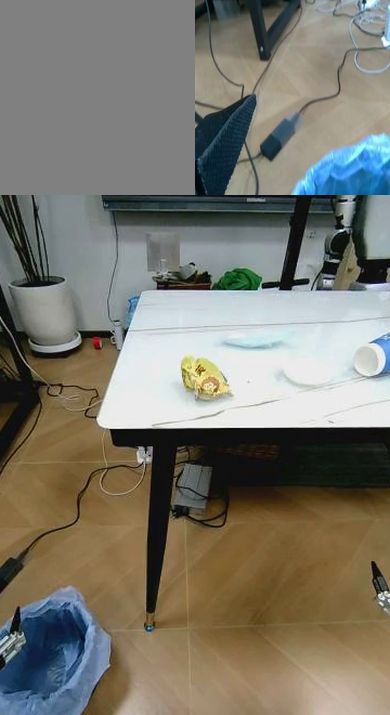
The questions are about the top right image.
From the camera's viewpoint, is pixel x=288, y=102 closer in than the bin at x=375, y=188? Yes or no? no
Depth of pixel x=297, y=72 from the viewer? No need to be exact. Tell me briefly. Around 36 in.
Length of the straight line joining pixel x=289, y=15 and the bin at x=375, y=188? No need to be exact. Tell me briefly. They're about 48 in apart.
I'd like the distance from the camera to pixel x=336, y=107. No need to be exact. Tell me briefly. Close to 28 in.
